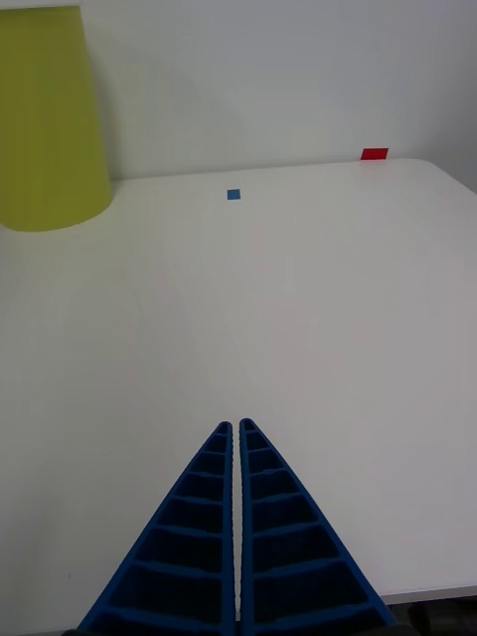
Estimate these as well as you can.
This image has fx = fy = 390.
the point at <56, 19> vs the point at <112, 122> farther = The point at <112, 122>
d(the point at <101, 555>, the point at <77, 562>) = 1.3 cm
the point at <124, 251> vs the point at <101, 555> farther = The point at <124, 251>
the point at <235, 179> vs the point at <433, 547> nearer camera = The point at <433, 547>
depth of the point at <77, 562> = 20.5 cm
